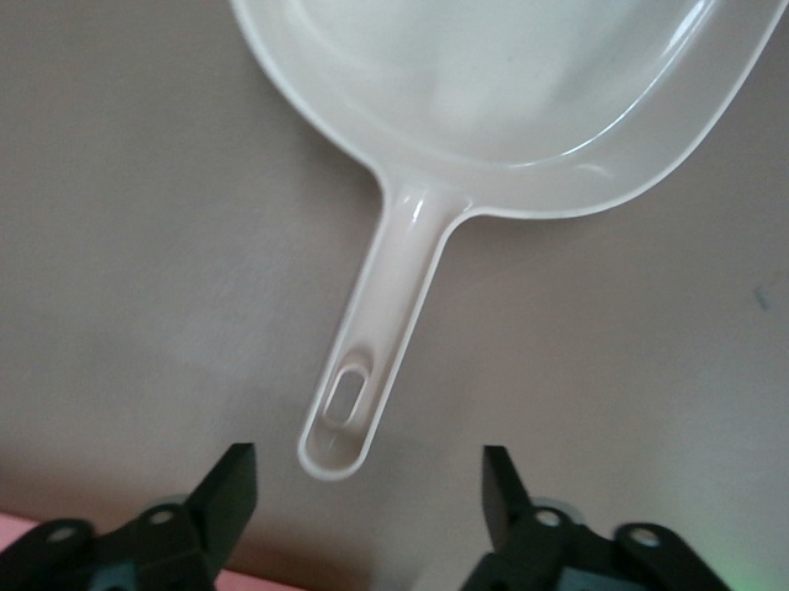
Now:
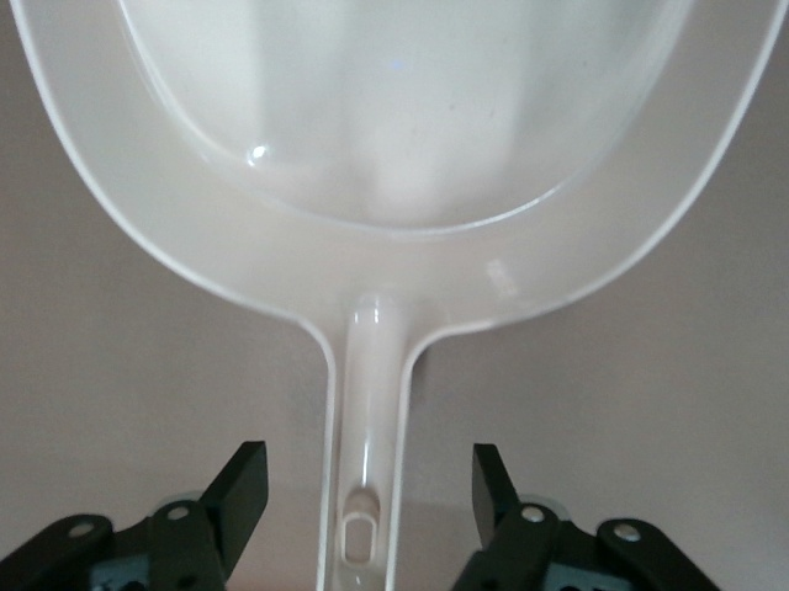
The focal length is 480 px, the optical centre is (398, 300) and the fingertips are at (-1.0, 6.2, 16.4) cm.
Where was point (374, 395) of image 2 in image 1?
[402, 265]
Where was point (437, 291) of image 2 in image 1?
[476, 184]
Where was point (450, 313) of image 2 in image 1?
[490, 200]
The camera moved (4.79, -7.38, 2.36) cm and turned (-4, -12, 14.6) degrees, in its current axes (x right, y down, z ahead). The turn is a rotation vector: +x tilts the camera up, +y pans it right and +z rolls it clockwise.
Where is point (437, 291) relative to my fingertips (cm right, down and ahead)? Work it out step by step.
In image 1: (476, 184)
Lens distortion: small
Corrected for the turn = (476, 184) rotated by (4, 12, -14.6) degrees = (547, 110)
Disparity in y = 110 - 291 = -181 px
Pixels from centre = 110 - 300 = -190 px
Depth = (focal length * move down - pixels from centre * move ahead) / disparity = (480 * (-7.38) - (-190) * 2.36) / (-181) = (-3542.4 - (-448.4)) / (-181) = -3094 / (-181) = 17.1 cm
Right of the camera = (x - centre x) * depth / focal length = (437 - 398) * 17.1 / 480 = 1.4 cm
Down from the camera = (y - centre y) * depth / focal length = (291 - 300) * 17.1 / 480 = -0.3 cm
Offset = (right, down, depth) - fingertips = (1.4, -0.3, 17.1) - (-1.0, 6.2, 16.4) = (2.4, -6.5, 0.7) cm
Between the fingers? no
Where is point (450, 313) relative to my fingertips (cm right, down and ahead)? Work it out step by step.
In image 1: (490, 200)
Lens distortion: small
Corrected for the turn = (490, 200) rotated by (4, 12, -14.6) degrees = (566, 122)
Disparity in y = 122 - 313 = -191 px
Pixels from centre = 122 - 300 = -178 px
Depth = (focal length * move down - pixels from centre * move ahead) / disparity = (480 * (-7.38) - (-178) * 2.36) / (-191) = (-3542.4 - (-420.08)) / (-191) = -3122.32 / (-191) = 16.3 cm
Right of the camera = (x - centre x) * depth / focal length = (450 - 398) * 16.3 / 480 = 1.8 cm
Down from the camera = (y - centre y) * depth / focal length = (313 - 300) * 16.3 / 480 = 0.4 cm
Offset = (right, down, depth) - fingertips = (1.8, 0.4, 16.3) - (-1.0, 6.2, 16.4) = (2.8, -5.8, -0.1) cm
Between the fingers? no
